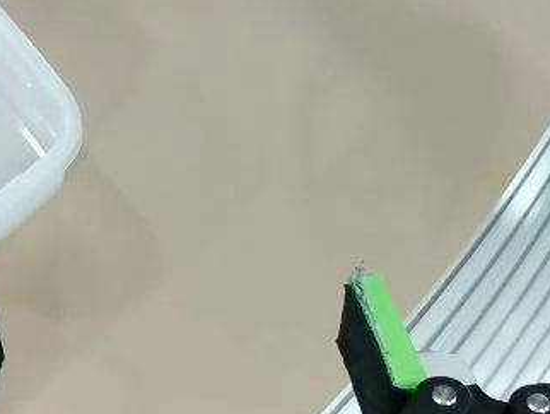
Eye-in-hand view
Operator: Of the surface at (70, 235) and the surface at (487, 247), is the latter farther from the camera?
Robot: yep
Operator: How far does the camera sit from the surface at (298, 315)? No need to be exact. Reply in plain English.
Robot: Depth: 51 cm.
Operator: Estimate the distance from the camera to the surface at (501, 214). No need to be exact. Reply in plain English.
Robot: The surface at (501, 214) sits about 76 cm away.
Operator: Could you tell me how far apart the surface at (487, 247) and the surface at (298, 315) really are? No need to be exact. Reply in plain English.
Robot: They're about 34 cm apart.
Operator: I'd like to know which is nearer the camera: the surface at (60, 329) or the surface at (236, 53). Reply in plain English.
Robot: Closer: the surface at (60, 329)
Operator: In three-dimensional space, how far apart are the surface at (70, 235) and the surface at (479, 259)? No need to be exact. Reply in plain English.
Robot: 48 cm or so.
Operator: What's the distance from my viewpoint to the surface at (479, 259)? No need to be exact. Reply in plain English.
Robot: Approximately 73 cm.
